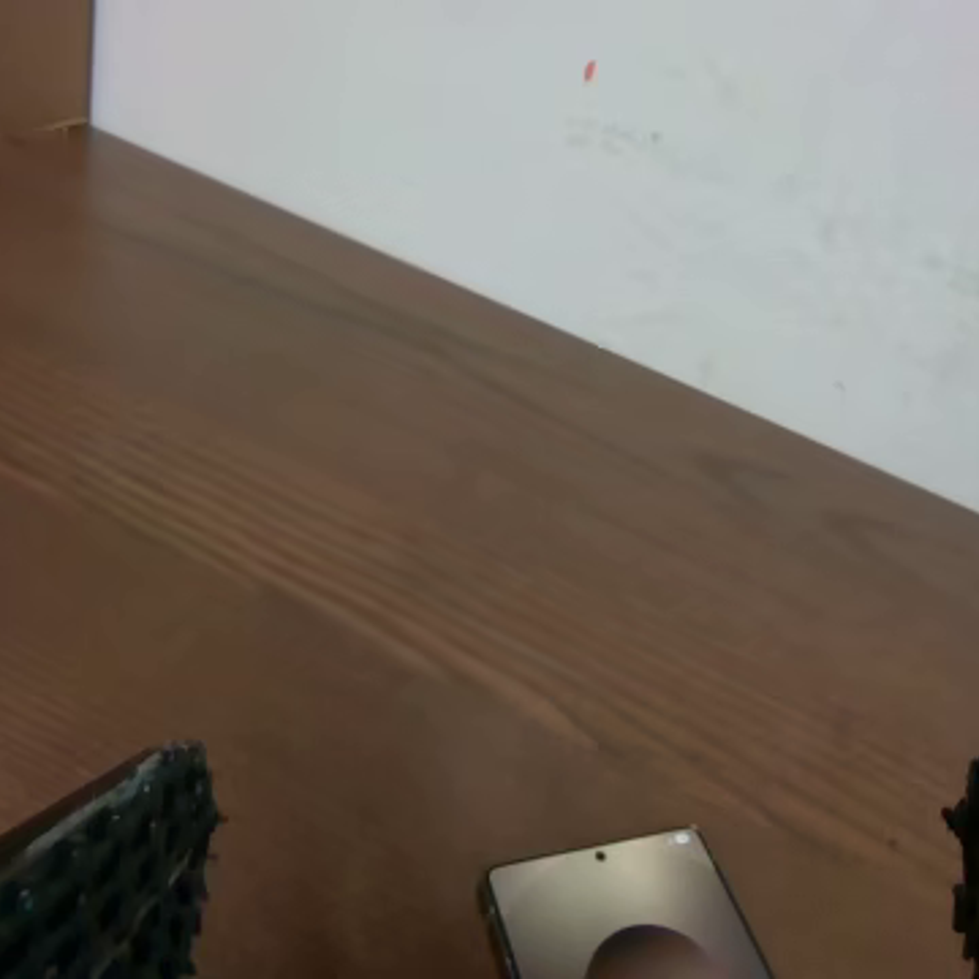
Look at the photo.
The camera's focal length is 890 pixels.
Should the arm shift up or down, in the image from its camera, to be aimed at the phone near (x=618, y=909)? Down, toward the phone near (x=618, y=909).
How far must you still advance to be level with the phone near (x=618, y=909), in centimetres? Approx. 10.6 cm.
From the jaws, how far left or right is the phone near (x=618, y=909), in centimetres? For the phone near (x=618, y=909): 0.5 cm to the right.
